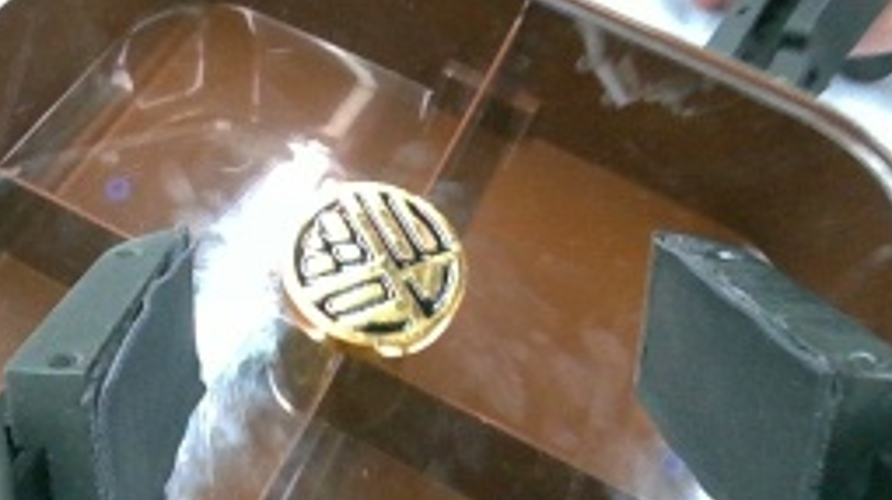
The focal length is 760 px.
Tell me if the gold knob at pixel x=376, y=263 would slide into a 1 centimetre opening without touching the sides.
no
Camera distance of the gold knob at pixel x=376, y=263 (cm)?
13.1 centimetres
